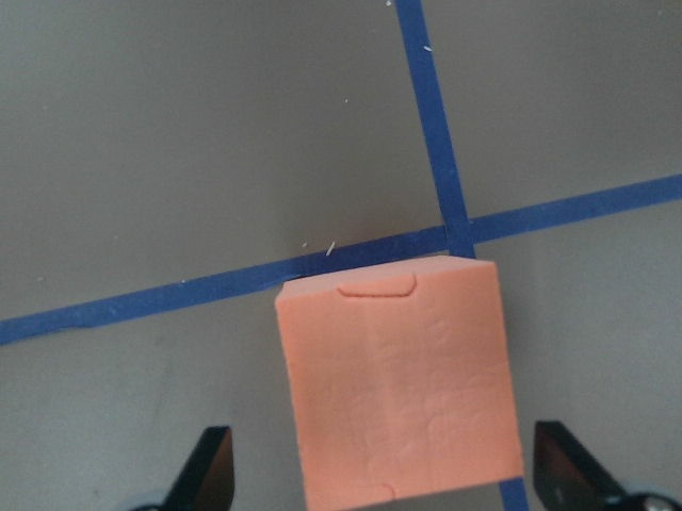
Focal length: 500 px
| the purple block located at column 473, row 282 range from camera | Not found |
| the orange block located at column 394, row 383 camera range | 13.2 cm |
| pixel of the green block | Not in this picture |
